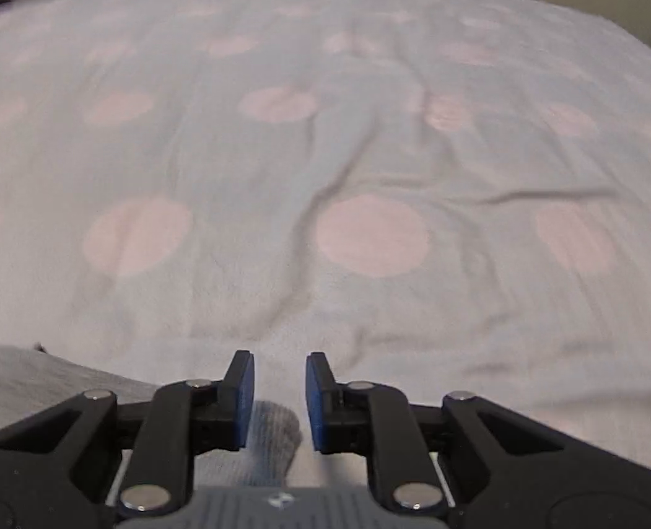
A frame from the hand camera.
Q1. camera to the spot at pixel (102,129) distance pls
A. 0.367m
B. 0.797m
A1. A.

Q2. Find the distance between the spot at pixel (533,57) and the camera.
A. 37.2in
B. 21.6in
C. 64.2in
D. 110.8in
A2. B.

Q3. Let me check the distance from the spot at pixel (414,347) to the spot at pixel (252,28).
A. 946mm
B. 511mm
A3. B.

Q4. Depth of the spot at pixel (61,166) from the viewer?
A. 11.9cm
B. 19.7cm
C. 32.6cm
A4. C.

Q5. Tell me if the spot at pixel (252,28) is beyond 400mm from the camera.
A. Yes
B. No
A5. A.

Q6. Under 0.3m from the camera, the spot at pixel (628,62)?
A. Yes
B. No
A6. B.

